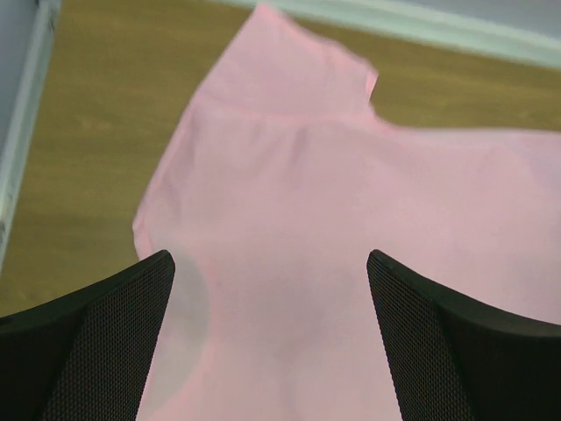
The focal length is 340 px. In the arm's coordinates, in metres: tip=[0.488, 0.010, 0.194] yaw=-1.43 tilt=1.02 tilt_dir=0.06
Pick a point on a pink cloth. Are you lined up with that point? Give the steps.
Pink cloth: at (283, 179)
Where the gripper would land, going straight down: (251, 260)
Gap right in the picture: about 0.030 m
Gap up in the picture: about 0.080 m
Picture right, in the arm's axes = (cos(yaw), sin(yaw)) = (cos(-1.43), sin(-1.43)) = (0.140, -0.990)
Picture up, in the arm's axes = (-sin(yaw), cos(yaw)) = (0.990, 0.140)
Move = gap right * picture right + gap up * picture up = 0.030 * (0.140, -0.990) + 0.080 * (0.990, 0.140) = (0.083, -0.018) m
New position = tip + move = (0.488, 0.010) + (0.083, -0.018) = (0.571, -0.008) m
Distance to move = sqrt(0.083^2 + (-0.018)^2) = 0.085 m
Lined up (within 0.02 m)? 0.085 >= 0.02, so no
